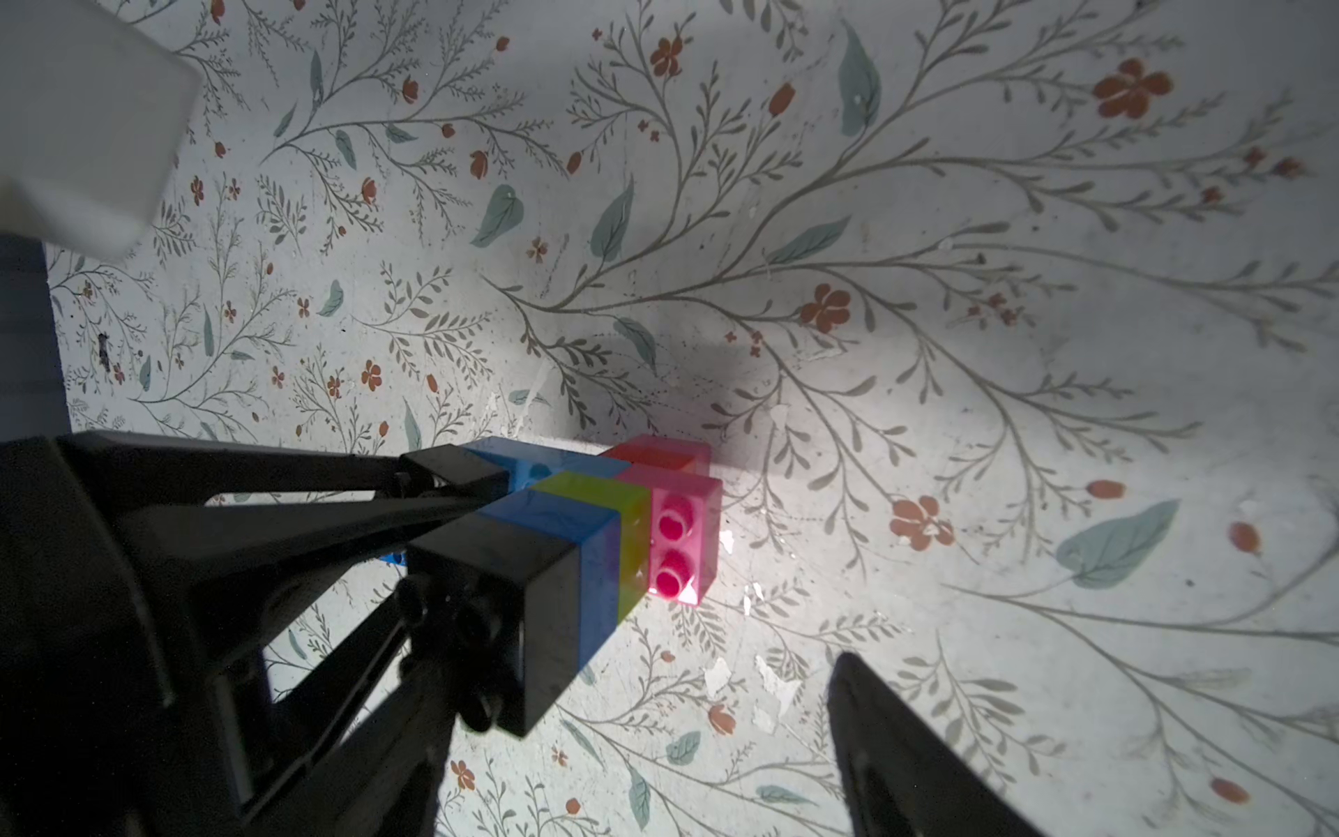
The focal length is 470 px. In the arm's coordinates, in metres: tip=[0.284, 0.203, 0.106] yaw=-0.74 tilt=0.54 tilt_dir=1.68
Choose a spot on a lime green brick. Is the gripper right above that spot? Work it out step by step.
Lime green brick: at (616, 495)
Spot straight below the gripper: (723, 568)
Gap right in the image ≈ -0.025 m
Gap up in the image ≈ 0.024 m
Image right, in the arm's axes = (cos(yaw), sin(yaw)) = (cos(-0.74), sin(-0.74)) = (0.738, -0.674)
Image up, in the arm's axes = (-sin(yaw), cos(yaw)) = (0.674, 0.738)
Move = gap right × image right + gap up × image up = -0.025 × (0.738, -0.674) + 0.024 × (0.674, 0.738) = (-0.002, 0.035) m
Goal = tip + move = (0.284, 0.203) + (-0.002, 0.035) = (0.282, 0.238) m
Length of the move = √((-0.002)² + 0.035²) = 0.035 m
Lined up (within 0.02 m)? 0.035 ≥ 0.02, so no
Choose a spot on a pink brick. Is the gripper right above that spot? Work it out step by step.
Pink brick: at (685, 495)
Spot straight below the gripper: (723, 568)
Gap right in the image ≈ -0.009 m
Gap up in the image ≈ 0.023 m
Image right, in the arm's axes = (cos(yaw), sin(yaw)) = (cos(-0.74), sin(-0.74)) = (0.738, -0.674)
Image up, in the arm's axes = (-sin(yaw), cos(yaw)) = (0.674, 0.738)
Move = gap right × image right + gap up × image up = -0.009 × (0.738, -0.674) + 0.023 × (0.674, 0.738) = (0.009, 0.023) m
Goal = tip + move = (0.284, 0.203) + (0.009, 0.023) = (0.293, 0.226) m
Length of the move = √(0.009² + 0.023²) = 0.025 m
Lined up (within 0.02 m)? 0.025 ≥ 0.02, so no
